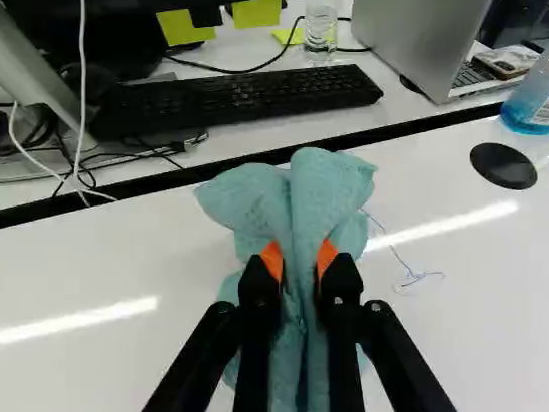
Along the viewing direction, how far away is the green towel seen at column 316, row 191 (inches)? 5.6
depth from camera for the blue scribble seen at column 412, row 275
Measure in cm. 24.2
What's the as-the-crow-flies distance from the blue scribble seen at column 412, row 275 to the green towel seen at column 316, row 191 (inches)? 7.1
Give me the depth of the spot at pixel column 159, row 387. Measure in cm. 9.4
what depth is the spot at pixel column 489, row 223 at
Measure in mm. 266
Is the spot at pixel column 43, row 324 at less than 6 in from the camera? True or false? False
